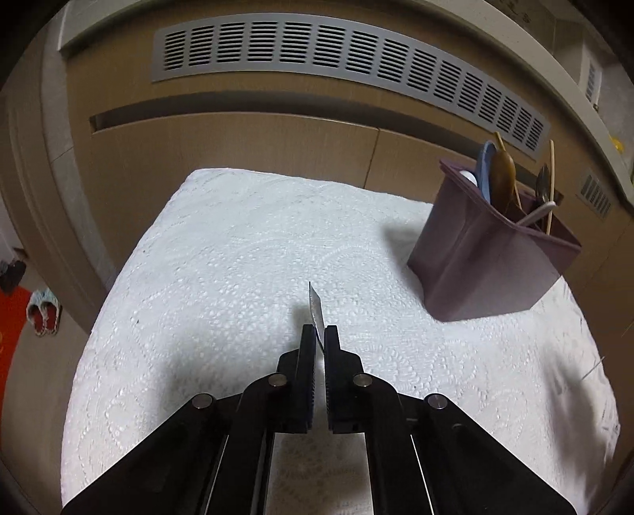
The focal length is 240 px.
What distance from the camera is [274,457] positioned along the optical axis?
0.100m

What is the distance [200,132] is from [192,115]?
2.6cm

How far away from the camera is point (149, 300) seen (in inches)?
5.97

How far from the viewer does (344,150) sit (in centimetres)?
28.4

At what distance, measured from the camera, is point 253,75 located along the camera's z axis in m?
0.206

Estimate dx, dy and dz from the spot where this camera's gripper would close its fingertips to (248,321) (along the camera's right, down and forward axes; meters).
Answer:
(-0.047, 0.001, 0.028)

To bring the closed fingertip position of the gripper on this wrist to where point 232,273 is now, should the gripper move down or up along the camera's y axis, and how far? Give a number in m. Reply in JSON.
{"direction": "up", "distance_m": 0.031}

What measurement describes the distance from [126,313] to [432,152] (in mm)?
380

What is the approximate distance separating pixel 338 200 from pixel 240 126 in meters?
0.156

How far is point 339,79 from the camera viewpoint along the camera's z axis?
21.5 cm

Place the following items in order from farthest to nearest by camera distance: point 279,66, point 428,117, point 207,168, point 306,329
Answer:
point 207,168 → point 428,117 → point 279,66 → point 306,329

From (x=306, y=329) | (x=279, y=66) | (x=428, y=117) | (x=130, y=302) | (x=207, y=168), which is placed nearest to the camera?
(x=306, y=329)

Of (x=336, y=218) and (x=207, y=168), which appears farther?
(x=207, y=168)

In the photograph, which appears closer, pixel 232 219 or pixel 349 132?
pixel 232 219

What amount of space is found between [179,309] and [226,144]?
0.732ft

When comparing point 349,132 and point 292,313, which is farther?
point 349,132

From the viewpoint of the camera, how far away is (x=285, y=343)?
0.152m

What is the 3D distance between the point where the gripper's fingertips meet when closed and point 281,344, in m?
0.034

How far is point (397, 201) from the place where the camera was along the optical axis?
31.3cm

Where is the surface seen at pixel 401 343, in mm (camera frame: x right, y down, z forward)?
(61, 55, 164)

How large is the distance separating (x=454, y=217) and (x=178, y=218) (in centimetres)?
25.1

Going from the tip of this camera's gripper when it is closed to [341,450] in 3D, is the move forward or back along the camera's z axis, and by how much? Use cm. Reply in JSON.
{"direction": "back", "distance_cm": 2.2}

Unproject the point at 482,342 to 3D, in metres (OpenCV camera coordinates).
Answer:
(0.145, 0.065, 0.172)

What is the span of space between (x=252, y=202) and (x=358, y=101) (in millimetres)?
171

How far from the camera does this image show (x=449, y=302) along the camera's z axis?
0.168m

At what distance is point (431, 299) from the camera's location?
184 mm

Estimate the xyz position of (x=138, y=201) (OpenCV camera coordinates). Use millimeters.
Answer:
(-299, -110, 314)
